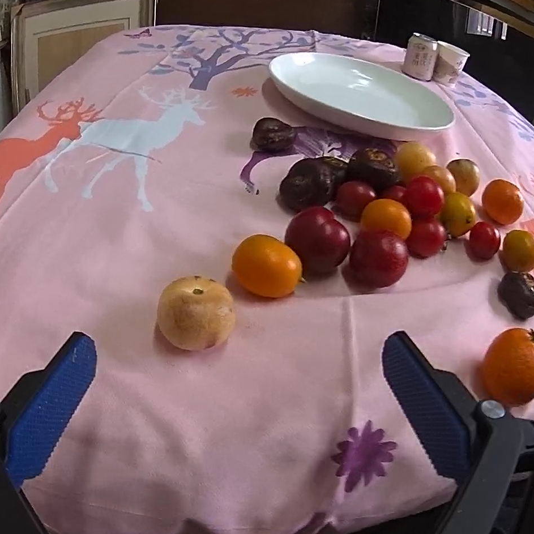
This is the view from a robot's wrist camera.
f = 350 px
[INFO] the pale yellow fruit at pixel <196, 314> grip opening: 4 cm
[INFO] the pink deer tablecloth at pixel <142, 274> distance to camera: 21 cm
[INFO] closer to camera (the white oval plate at pixel <363, 95> vs the pale yellow fruit at pixel <196, 314>): the pale yellow fruit
